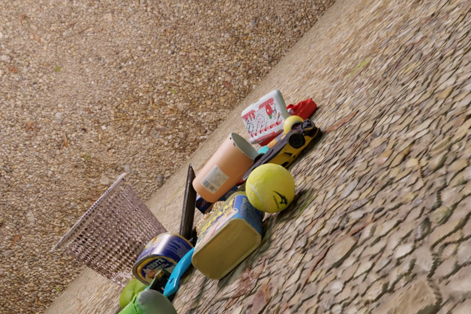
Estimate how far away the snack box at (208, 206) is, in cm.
102.2
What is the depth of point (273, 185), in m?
0.616
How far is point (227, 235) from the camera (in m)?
0.635
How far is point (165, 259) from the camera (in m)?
0.833
